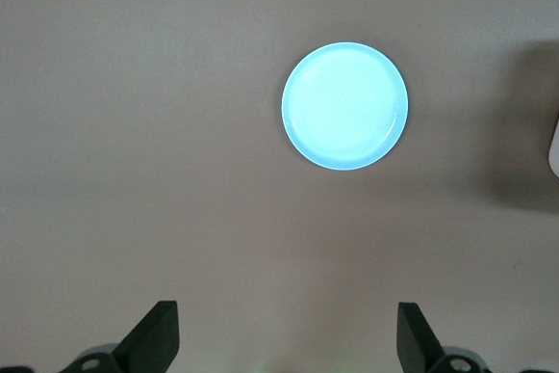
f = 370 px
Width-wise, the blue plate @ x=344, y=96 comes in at 0.184 meters.
